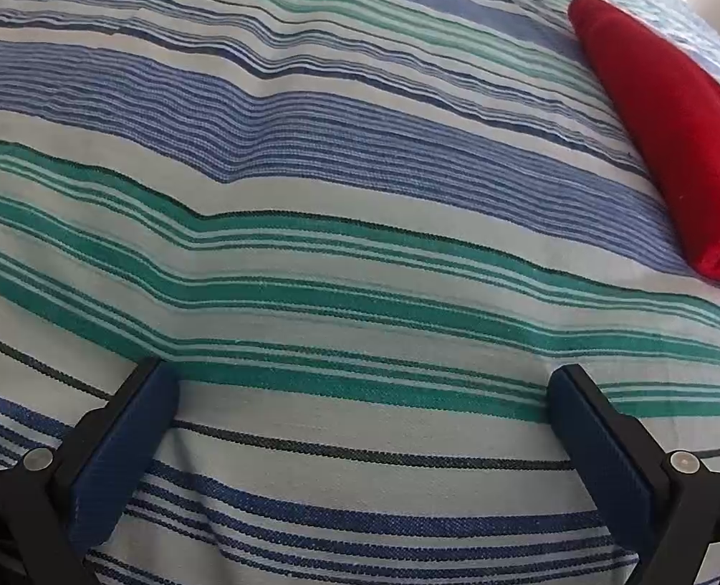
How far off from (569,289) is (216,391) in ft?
0.355

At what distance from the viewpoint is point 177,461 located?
3.34 inches

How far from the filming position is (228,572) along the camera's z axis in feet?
0.242

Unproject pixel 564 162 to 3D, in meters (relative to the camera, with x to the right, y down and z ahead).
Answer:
(0.089, -0.054, 0.173)

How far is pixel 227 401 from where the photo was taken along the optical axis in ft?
0.307

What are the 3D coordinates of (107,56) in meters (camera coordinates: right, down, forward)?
(-0.109, -0.097, 0.148)

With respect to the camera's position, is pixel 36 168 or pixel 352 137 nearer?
pixel 36 168

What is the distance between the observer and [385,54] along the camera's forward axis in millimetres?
190

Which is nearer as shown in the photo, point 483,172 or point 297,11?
point 483,172

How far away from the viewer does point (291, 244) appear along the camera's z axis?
0.388ft

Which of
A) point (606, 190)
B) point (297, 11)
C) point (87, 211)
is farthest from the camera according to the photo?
point (297, 11)

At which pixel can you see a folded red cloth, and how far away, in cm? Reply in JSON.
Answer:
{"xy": [718, 153], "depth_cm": 16.6}

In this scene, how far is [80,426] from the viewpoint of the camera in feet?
0.234

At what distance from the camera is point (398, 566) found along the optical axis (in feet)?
0.265

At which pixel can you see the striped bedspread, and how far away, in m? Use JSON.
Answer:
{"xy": [295, 166], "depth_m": 0.135}

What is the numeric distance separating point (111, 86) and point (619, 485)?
0.199 meters

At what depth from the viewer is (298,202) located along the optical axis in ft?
0.418

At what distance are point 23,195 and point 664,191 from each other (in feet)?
0.878

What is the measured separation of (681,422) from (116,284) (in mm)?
168
